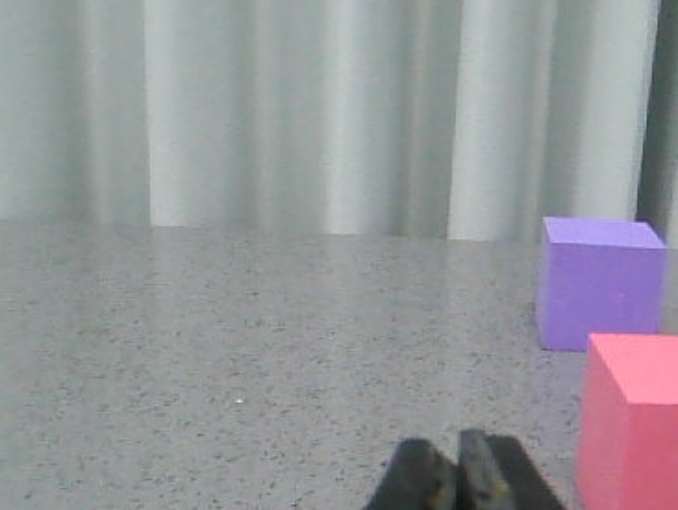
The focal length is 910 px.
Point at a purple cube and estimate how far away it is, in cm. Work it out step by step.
Position in the image: (602, 277)
Edges: (540, 282), (662, 289)
Span in pixels = √((662 - 540)² + (289 - 282)²) = 122 px
Actual span ≈ 6.4 cm
Depth = focal length · actual span / span in pixels = 910 · 6.4 / 122 = 47.7 cm
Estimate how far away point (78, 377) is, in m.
0.427
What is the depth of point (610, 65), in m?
0.692
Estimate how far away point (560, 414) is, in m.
0.414
